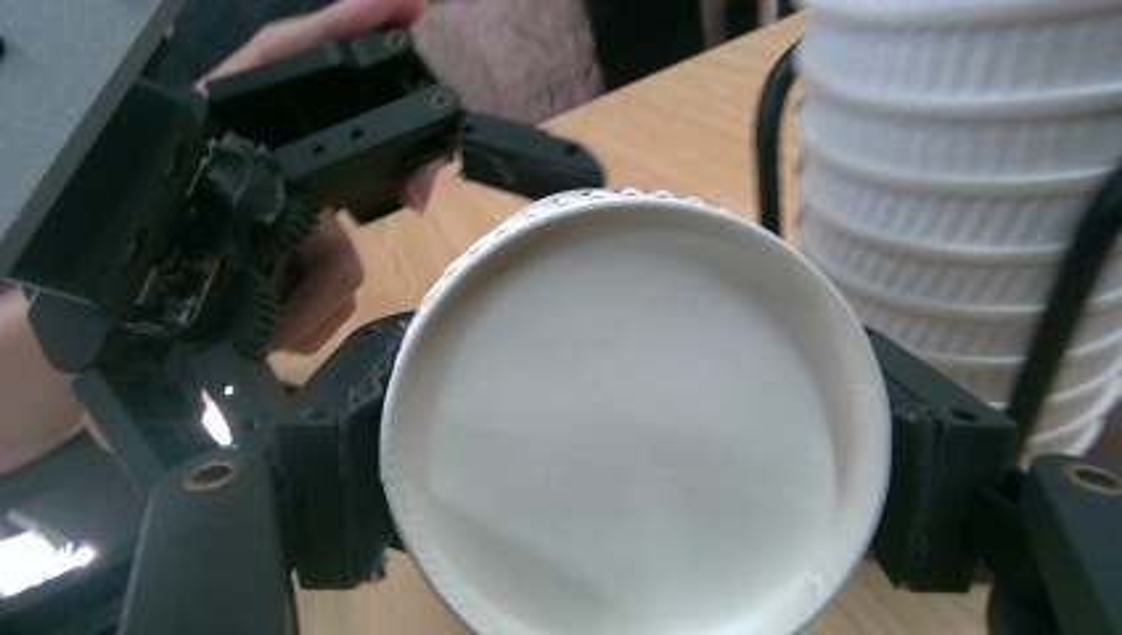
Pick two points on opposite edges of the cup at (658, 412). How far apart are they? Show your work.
True size ≈ 6.2 cm
Endpoints: (385, 412), (887, 412)
Apparent size = 887 - 385 = 502 px
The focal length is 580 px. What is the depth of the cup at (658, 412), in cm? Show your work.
Distance from the camera = focal length × true size / apparent size = 580 × 6.2 / 502 = 7.2 cm
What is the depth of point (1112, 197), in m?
0.092
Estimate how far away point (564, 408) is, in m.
0.071
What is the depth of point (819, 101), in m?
0.126
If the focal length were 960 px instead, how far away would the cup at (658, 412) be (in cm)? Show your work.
Distance from the camera = focal length × true size / apparent size = 960 × 6.2 / 502 = 11.9 cm
